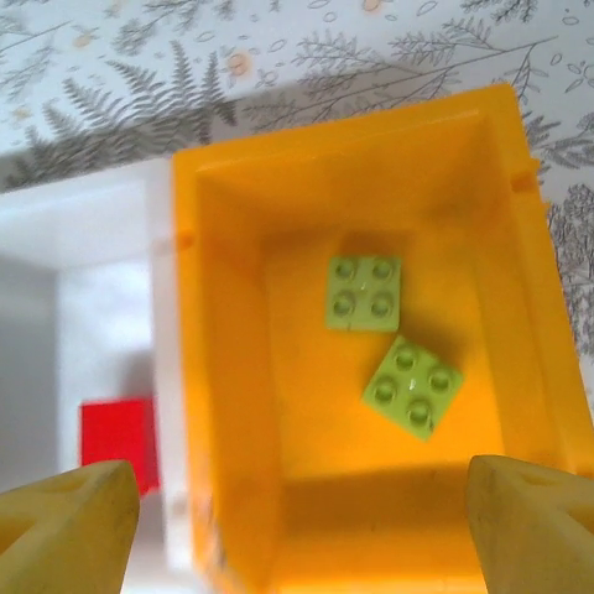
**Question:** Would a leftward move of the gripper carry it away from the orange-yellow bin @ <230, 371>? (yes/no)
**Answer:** no

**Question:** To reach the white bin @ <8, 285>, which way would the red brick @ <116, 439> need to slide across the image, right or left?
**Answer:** left

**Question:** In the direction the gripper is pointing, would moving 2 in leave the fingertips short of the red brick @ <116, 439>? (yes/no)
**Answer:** yes

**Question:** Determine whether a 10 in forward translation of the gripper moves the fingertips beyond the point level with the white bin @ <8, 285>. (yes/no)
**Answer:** yes

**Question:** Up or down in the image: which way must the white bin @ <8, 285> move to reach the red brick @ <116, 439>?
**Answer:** down

